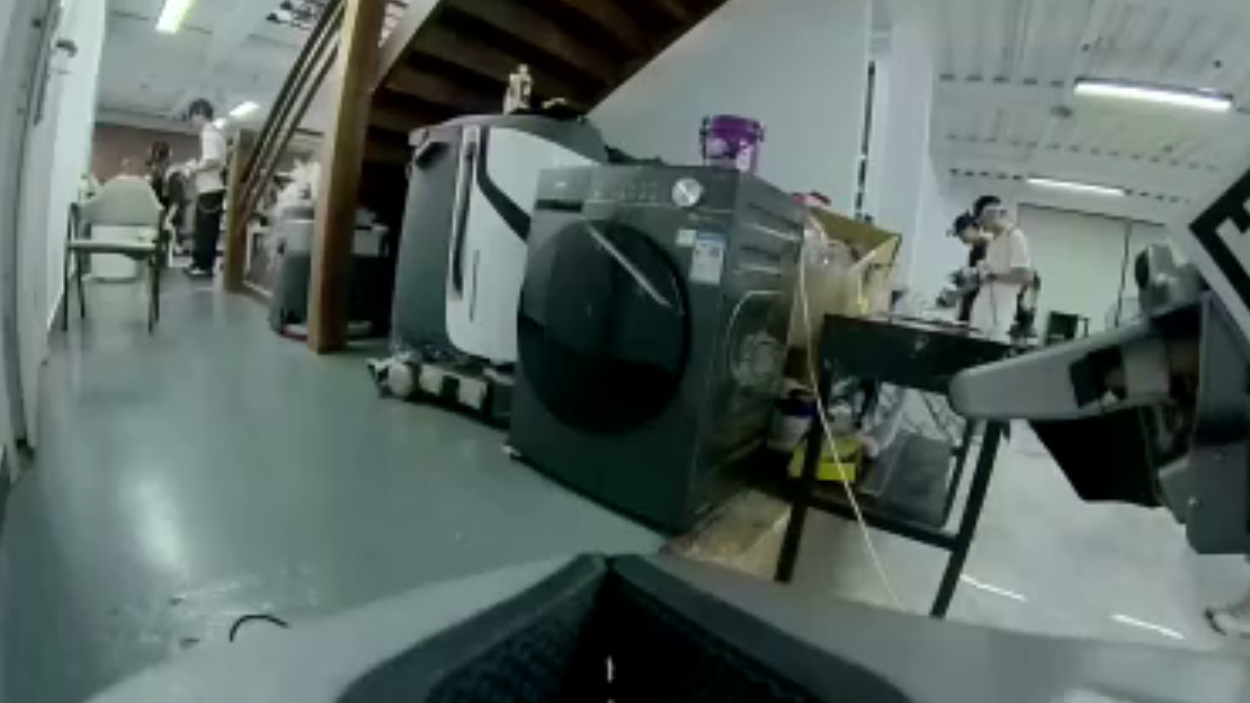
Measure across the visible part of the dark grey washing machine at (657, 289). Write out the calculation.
Physical size ≈ 81.8 cm
Opposite edges: (625, 512), (676, 168)
Size in pixels = √((676 − 625)² + (512 − 168)²) = 348 px
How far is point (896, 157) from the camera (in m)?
2.630
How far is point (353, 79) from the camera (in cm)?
210.9
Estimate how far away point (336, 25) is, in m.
2.408
